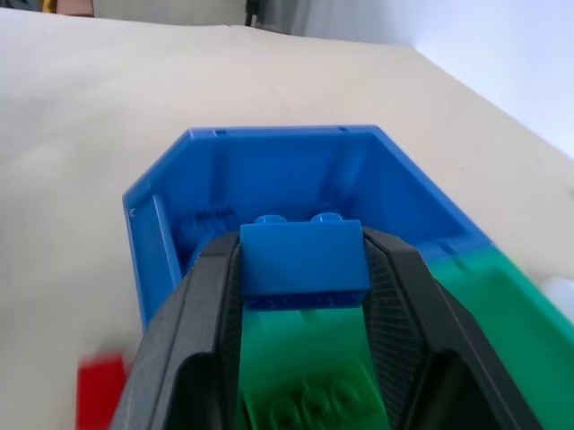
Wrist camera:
Which side of the frame should the arm head for if it wants to touch the red block near (x=102, y=375): right or left?
left

A box must be placed so both the red block near (x=102, y=375) and the blue block near (x=298, y=264) are to its right in the image. Which one should it sit just beside, the blue block near (x=298, y=264) or the red block near (x=102, y=375)?
the red block

So that the arms' paths don't cross, which object should the right-hand arm in the image handle, the green block near (x=531, y=336) or the blue block near (x=298, y=264)?
the green block

Suppose the green block near (x=531, y=336) and a cup placed at the exact middle of the image trade positions. Which way does the cup travel, right or left?
right

